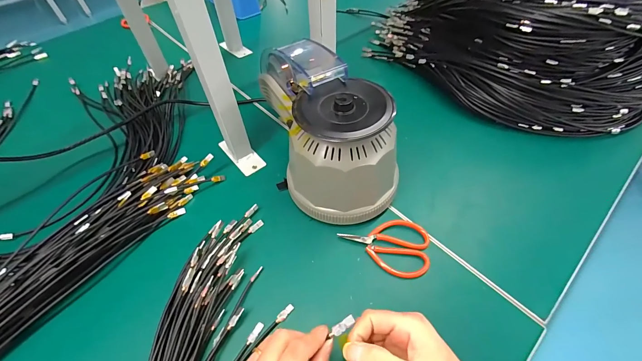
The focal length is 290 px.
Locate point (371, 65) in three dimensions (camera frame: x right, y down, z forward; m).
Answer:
(0.114, -0.260, 0.656)

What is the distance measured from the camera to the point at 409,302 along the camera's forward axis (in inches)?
13.39

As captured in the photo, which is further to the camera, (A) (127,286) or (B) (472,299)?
(A) (127,286)

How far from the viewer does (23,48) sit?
30.26 inches

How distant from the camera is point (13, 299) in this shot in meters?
0.315

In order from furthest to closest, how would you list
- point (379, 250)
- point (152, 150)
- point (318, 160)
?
1. point (152, 150)
2. point (379, 250)
3. point (318, 160)

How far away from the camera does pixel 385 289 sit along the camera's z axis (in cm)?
34.8

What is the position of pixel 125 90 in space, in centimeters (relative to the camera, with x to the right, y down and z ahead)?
(-41.2, -18.9, 60.9)

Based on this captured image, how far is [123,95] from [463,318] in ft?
2.342

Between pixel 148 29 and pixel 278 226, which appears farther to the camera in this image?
pixel 148 29

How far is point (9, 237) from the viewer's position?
41.4 cm

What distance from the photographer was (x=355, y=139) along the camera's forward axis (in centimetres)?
32.2

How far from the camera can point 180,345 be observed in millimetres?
304

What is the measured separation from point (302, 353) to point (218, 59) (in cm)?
33.0

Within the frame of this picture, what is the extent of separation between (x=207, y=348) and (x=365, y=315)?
187mm

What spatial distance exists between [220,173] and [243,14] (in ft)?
1.943

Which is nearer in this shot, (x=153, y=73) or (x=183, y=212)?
(x=183, y=212)

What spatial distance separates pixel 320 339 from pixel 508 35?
0.535 m

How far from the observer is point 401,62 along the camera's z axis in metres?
0.646

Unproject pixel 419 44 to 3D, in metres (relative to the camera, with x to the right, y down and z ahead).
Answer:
(0.215, -0.296, 0.630)

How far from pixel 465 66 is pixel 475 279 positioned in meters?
0.393

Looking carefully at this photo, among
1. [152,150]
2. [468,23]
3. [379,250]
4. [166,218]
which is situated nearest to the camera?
[379,250]

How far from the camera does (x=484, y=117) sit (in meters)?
0.533
